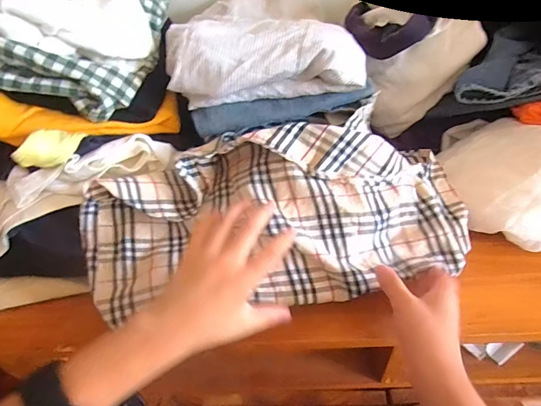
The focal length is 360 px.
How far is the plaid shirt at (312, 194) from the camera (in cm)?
35.9
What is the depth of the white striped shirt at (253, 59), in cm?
39.9
